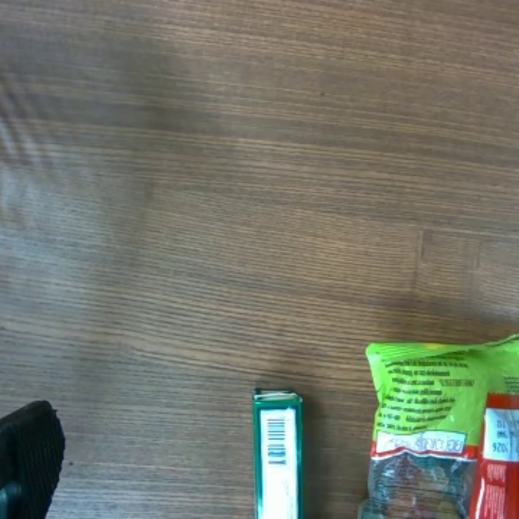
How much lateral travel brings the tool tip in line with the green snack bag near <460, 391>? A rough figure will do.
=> Right 9 cm
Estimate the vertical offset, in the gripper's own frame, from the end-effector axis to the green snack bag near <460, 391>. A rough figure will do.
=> Down 9 cm
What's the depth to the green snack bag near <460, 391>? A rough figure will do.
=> 24 cm
